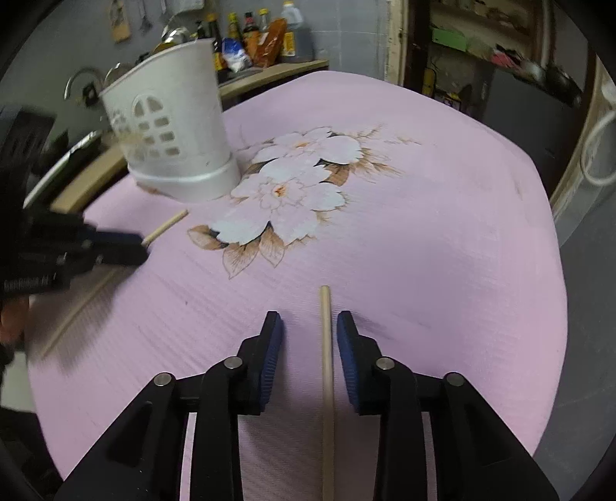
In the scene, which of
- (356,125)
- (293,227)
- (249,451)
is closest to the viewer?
(249,451)

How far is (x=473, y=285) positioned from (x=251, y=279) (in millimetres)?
137

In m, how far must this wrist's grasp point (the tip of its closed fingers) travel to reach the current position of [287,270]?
0.033

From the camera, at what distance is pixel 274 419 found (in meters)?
0.091

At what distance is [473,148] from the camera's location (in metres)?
0.214

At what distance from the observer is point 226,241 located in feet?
0.499

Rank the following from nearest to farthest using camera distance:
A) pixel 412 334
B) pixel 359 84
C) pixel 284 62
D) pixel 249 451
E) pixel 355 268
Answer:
pixel 249 451 → pixel 412 334 → pixel 355 268 → pixel 359 84 → pixel 284 62

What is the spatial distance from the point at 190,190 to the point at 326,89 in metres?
0.291

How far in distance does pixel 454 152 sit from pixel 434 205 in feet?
0.365

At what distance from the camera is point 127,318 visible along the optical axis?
0.400 feet

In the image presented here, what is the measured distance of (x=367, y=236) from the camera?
0.150 m

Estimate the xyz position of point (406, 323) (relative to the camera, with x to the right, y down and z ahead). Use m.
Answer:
(0.053, 0.035, 0.114)

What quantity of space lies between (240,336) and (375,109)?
312 mm

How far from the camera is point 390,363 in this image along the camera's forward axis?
0.076 meters

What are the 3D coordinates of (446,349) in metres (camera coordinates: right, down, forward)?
(0.074, 0.048, 0.101)

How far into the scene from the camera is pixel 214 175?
0.174 meters

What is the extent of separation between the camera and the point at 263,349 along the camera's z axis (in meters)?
0.088

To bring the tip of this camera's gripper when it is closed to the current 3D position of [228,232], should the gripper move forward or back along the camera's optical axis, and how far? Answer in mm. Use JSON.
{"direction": "forward", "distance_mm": 26}

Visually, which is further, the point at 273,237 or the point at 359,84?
the point at 359,84

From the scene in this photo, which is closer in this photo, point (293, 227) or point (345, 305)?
point (345, 305)

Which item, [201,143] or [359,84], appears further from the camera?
[359,84]

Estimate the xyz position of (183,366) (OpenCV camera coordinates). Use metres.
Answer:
(-0.066, 0.059, 0.106)

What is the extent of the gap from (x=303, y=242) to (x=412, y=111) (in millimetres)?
276

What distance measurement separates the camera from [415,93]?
31.9 centimetres

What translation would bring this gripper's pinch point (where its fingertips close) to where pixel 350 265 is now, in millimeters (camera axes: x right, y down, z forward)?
(26, -32, 9)

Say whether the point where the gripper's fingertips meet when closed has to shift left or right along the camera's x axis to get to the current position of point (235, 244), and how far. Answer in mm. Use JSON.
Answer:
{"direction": "left", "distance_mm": 47}

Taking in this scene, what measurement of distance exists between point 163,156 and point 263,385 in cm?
18.4
